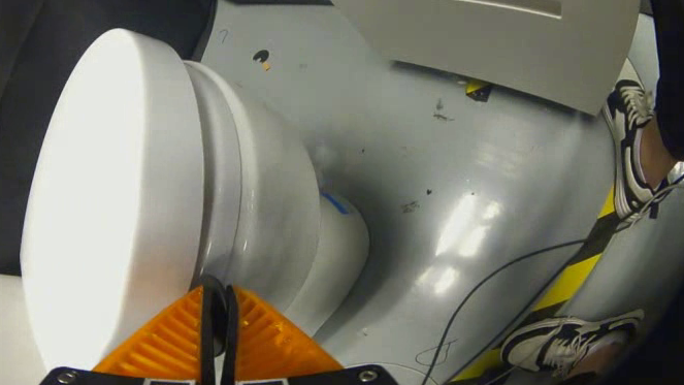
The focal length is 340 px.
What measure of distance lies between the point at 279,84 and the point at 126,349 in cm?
63.9

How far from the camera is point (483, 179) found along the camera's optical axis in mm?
453

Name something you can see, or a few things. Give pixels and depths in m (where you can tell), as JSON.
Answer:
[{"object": "bowl", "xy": [279, 200]}, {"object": "thin black cable", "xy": [485, 284]}, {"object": "grey floor", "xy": [444, 169], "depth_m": 0.483}]

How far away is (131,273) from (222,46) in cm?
80.2

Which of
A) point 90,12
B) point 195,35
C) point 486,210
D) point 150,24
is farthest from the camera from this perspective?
point 195,35

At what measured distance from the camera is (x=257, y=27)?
2.241 feet

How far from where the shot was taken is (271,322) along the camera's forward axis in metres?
0.118

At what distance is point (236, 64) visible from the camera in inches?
27.79

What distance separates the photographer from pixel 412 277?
482 mm

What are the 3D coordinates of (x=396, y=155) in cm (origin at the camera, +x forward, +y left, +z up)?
(51.9, -8.6, 6.2)

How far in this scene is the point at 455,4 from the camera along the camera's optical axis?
0.793 ft

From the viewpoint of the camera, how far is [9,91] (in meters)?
0.490

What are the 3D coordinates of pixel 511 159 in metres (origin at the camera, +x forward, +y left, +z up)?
(0.437, -0.246, 0.042)

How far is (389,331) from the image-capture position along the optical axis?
0.483 meters

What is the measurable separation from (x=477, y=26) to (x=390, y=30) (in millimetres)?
133

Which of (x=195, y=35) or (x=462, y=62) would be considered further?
(x=195, y=35)

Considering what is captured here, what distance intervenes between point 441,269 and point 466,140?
20.8cm

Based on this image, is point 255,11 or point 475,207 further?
point 255,11
